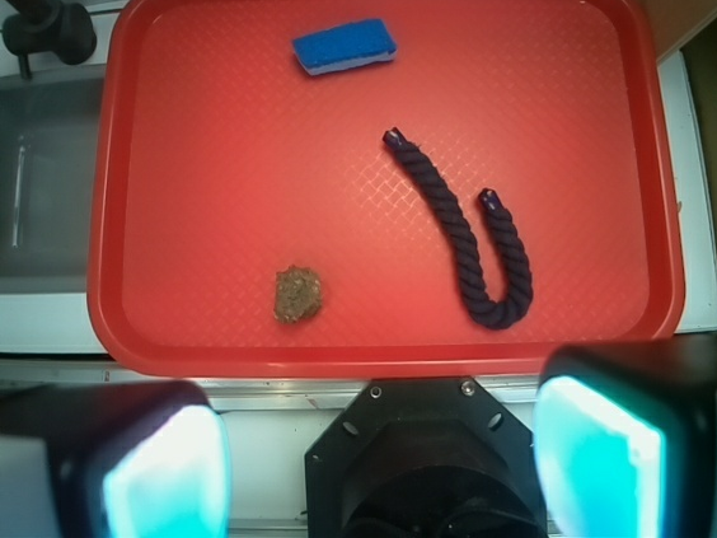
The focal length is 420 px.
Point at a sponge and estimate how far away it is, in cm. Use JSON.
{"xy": [345, 45], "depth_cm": 30.6}
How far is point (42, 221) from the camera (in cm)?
30.0
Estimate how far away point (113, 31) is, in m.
0.303
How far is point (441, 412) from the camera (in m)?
0.268
